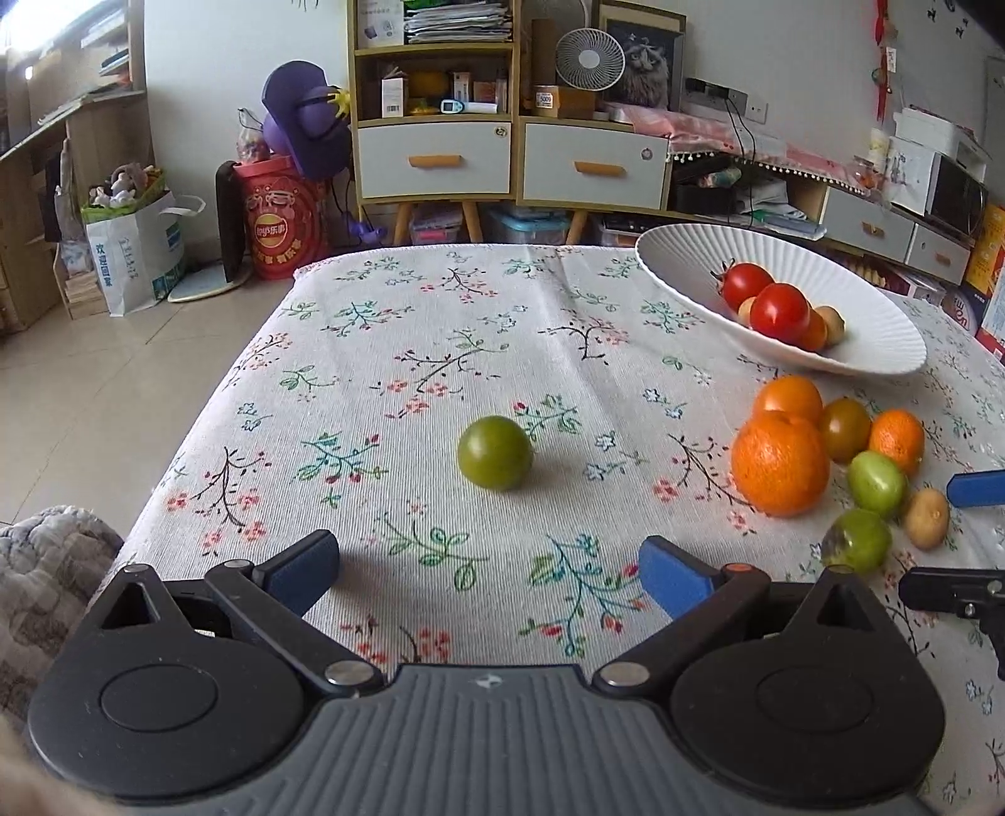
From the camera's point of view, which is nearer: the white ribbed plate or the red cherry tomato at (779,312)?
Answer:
the red cherry tomato
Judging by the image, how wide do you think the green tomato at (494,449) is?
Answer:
2.7 centimetres
